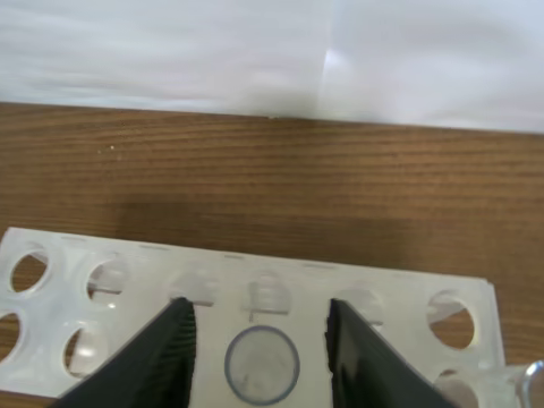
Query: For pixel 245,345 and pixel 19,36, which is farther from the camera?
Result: pixel 19,36
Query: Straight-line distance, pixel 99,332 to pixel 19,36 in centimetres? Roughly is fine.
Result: 22
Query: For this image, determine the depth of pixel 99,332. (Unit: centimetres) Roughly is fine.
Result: 13
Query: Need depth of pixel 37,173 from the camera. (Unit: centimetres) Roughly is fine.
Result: 26
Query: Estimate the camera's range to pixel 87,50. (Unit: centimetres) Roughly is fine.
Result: 24
